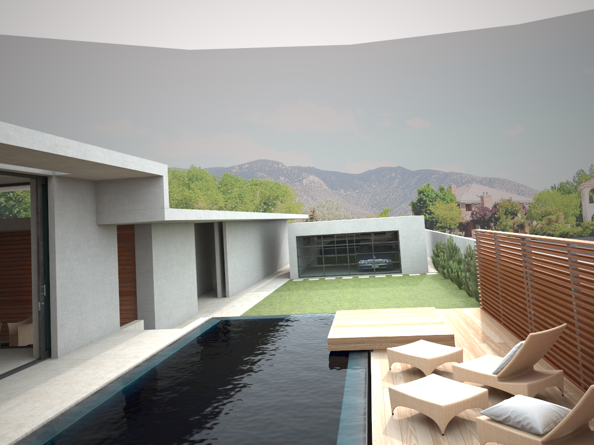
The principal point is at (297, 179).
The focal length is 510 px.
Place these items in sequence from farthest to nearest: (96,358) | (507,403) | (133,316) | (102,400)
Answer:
(133,316)
(96,358)
(102,400)
(507,403)

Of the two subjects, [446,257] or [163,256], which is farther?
[446,257]

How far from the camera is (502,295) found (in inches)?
379

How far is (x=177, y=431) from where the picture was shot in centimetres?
549

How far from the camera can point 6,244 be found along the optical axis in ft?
48.8

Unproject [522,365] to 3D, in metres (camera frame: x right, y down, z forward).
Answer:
(2.55, 2.10, 5.79)

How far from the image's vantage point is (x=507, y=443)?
4371mm

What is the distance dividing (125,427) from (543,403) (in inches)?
170

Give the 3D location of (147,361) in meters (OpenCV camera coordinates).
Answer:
(-2.48, 3.03, 8.50)

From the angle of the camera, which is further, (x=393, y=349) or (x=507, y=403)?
(x=393, y=349)

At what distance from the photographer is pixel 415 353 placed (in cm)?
696

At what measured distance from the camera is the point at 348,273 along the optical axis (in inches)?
1005

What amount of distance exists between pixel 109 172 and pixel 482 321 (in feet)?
25.1

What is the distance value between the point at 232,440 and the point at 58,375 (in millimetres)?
4197

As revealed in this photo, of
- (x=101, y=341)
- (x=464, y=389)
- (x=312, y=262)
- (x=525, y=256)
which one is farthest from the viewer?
(x=312, y=262)

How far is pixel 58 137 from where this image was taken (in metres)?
7.02

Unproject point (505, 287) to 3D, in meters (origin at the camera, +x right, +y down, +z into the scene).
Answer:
(3.69, 1.91, 9.08)

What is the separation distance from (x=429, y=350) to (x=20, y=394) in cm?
571

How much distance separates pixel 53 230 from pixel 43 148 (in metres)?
3.12

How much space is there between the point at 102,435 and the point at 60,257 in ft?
15.2

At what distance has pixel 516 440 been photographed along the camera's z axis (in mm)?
4295

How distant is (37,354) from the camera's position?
914cm

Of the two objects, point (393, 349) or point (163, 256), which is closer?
point (393, 349)
